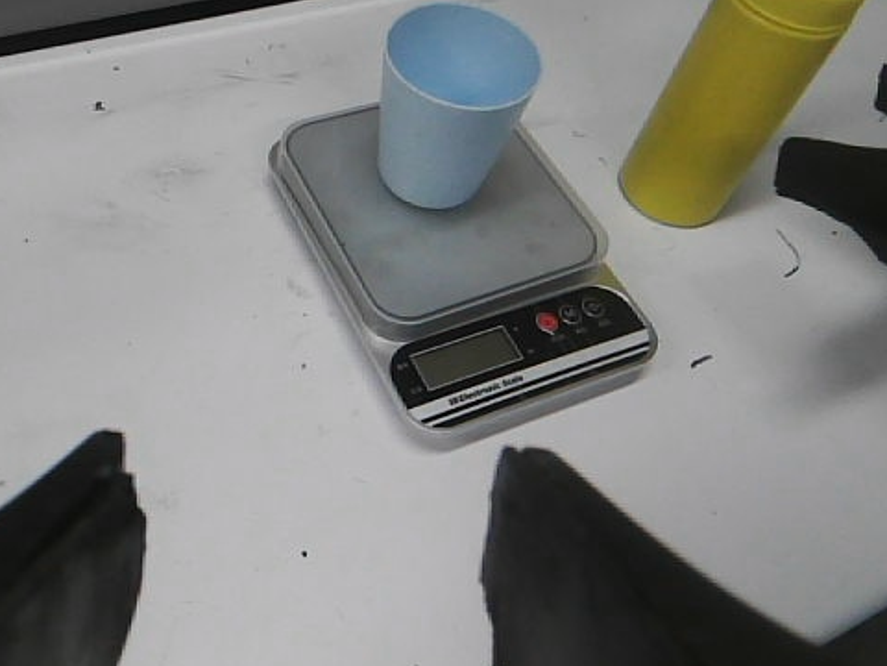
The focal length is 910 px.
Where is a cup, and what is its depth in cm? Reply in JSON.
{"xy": [462, 71], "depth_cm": 45.8}
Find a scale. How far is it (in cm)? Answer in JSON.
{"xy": [486, 306], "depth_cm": 45.6}
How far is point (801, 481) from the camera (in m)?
0.452
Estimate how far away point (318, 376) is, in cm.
45.5
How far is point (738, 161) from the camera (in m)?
0.505
